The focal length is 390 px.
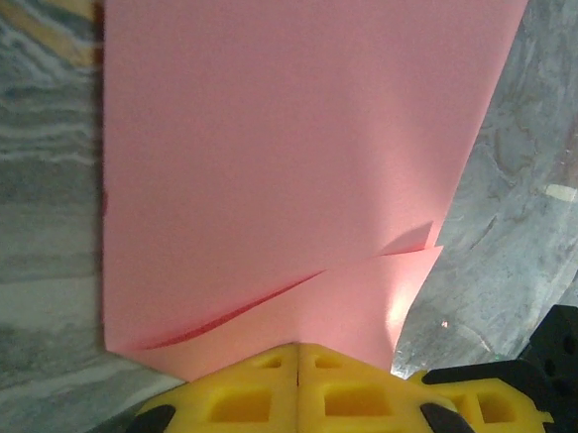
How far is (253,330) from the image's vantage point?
7.9cm

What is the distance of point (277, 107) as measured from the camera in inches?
2.56

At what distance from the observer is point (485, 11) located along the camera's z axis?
0.103 metres

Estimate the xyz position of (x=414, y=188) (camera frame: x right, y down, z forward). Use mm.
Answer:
(36, -8, 110)

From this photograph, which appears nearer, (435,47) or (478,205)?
(435,47)

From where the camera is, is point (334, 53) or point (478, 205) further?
point (478, 205)

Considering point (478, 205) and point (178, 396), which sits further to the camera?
point (478, 205)

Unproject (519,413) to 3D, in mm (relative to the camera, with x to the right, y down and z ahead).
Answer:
(73, 63, 122)

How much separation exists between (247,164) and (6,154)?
1.32 inches

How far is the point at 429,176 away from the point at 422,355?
0.094 meters

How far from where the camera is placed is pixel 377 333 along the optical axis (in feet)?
0.401

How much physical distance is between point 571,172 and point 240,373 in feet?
0.918

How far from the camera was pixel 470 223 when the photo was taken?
0.151m

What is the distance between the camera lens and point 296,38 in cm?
6.3

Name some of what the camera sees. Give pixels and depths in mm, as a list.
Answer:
- paper [285,159]: 71 mm

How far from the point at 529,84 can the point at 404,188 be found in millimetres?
81

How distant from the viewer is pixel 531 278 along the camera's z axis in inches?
11.76

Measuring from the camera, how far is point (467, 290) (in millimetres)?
182
